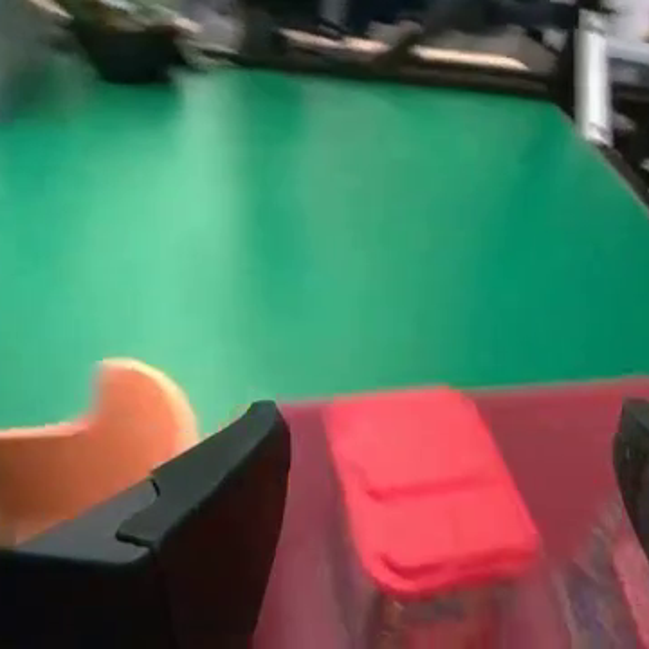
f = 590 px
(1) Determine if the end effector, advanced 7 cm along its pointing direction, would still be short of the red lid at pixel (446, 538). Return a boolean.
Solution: False
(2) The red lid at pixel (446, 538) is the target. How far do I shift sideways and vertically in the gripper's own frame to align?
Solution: Right by 0.3 cm / down by 5.3 cm
